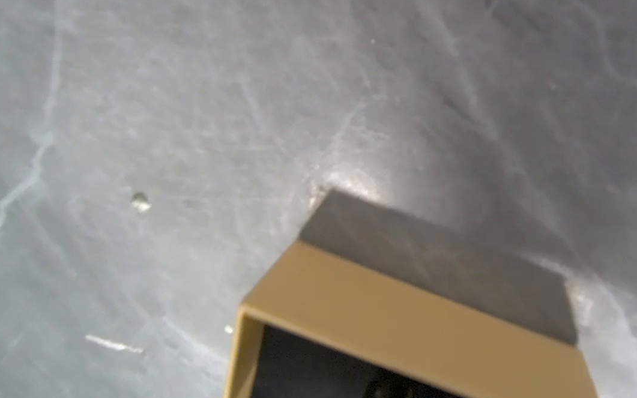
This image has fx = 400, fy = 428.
**The box at <410, 325> is how far from the camera?**
Close to 90 millimetres.

**Point <93, 176> is how far from the camera?**
Close to 121 millimetres.

**Point <9, 250> is how far from the camera?**
Close to 143 millimetres.

